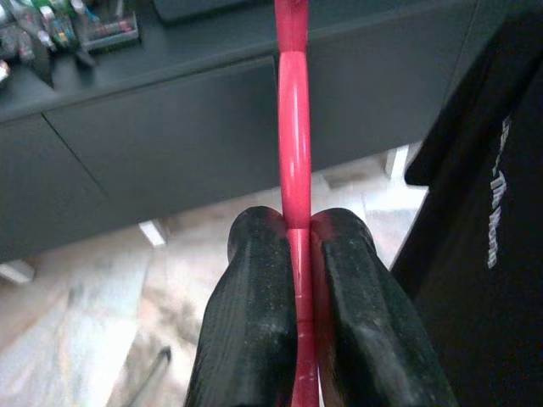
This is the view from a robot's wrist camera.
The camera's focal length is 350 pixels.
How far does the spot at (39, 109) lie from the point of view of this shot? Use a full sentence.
The camera sees the spot at (39, 109) at a depth of 0.528 m.
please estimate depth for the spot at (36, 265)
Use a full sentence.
Seen from the camera, the spot at (36, 265) lies at a depth of 1.023 m.
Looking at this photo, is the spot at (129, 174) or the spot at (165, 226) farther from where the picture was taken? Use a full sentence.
Between the spot at (129, 174) and the spot at (165, 226), the one lying at greater depth is the spot at (165, 226).
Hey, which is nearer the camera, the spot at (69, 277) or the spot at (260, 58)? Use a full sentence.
Of the spot at (69, 277) and the spot at (260, 58), the shallower in depth is the spot at (260, 58).
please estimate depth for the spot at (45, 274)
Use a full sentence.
Seen from the camera, the spot at (45, 274) lies at a depth of 1.001 m.
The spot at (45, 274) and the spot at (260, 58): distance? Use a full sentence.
The actual distance between the spot at (45, 274) and the spot at (260, 58) is close to 0.899 m.
